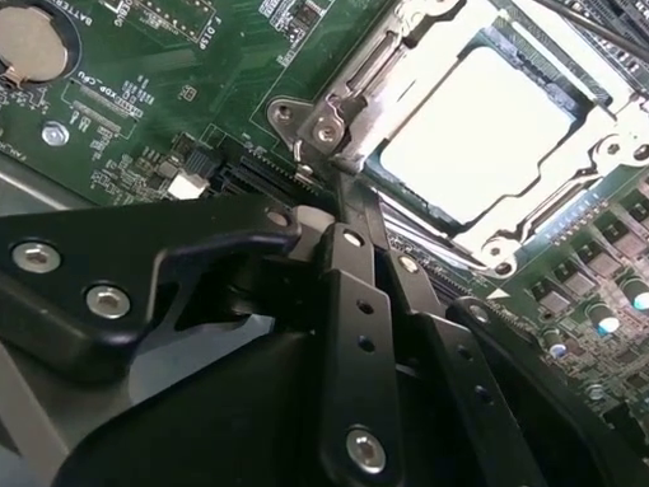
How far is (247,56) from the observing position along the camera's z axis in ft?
0.457

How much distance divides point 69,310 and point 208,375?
0.069 feet

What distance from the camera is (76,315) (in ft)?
0.217

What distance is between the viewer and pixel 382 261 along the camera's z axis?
124 mm

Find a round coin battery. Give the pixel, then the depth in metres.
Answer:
[28, 40], 0.130 metres

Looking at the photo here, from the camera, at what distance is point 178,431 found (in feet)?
0.204

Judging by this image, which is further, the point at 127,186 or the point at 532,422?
the point at 127,186

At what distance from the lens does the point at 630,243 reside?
16.8 cm

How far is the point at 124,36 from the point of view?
13.6cm

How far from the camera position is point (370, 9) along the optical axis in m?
0.132

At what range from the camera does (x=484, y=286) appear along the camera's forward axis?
18.7cm

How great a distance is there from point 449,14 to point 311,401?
104 millimetres

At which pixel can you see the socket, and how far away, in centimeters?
(479, 120), 14.2 centimeters

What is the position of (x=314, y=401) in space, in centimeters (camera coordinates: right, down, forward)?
(-0.1, 2.2, 7.0)

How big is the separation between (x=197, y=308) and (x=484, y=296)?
121 mm

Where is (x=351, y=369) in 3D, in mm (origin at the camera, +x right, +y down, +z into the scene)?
(4, 19, 76)

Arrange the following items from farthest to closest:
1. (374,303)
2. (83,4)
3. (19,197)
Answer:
(19,197)
(83,4)
(374,303)

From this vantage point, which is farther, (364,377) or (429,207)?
(429,207)

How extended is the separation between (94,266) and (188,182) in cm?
7.1
